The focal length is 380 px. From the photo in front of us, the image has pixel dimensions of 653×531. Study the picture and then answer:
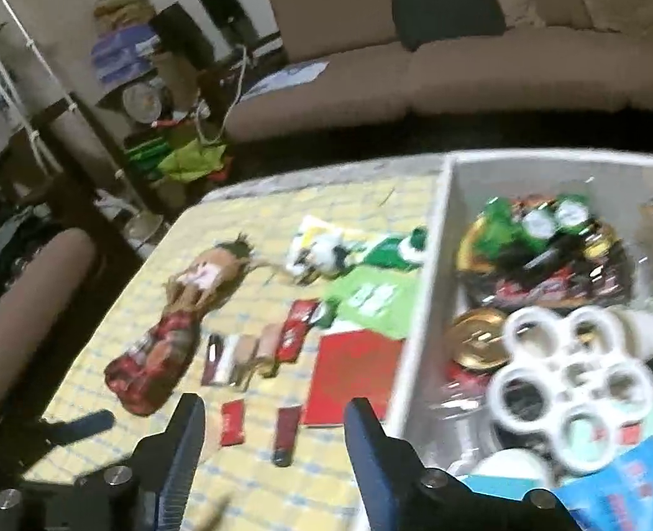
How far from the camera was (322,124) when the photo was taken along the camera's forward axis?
107.3cm

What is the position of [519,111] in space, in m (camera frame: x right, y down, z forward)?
(0.504, -0.398, 0.838)

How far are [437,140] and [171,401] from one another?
3.029ft

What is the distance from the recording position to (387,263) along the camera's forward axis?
0.418 meters

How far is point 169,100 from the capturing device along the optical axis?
1.642m

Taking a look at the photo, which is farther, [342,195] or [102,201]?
[102,201]

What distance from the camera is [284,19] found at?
1.411 meters

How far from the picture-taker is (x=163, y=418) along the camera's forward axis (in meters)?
0.354

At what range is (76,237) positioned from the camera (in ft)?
3.047

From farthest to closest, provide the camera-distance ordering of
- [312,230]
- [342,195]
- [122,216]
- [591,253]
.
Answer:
[122,216] > [342,195] > [312,230] > [591,253]

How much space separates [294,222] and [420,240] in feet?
0.676

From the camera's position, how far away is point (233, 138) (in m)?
1.218

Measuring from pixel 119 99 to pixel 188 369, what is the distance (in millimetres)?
1805

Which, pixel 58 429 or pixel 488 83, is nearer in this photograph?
pixel 58 429

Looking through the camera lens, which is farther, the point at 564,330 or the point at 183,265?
the point at 183,265

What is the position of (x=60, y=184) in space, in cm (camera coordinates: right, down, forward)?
(-74.1, -25.3, 88.2)

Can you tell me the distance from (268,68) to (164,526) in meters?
1.635

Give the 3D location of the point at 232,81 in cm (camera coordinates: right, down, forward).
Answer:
(-31.1, -66.5, 122.7)

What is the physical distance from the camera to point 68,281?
88.0 cm

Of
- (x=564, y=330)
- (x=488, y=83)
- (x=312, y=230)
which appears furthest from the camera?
(x=488, y=83)

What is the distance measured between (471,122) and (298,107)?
501mm

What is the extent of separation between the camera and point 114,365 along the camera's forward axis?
0.390 metres
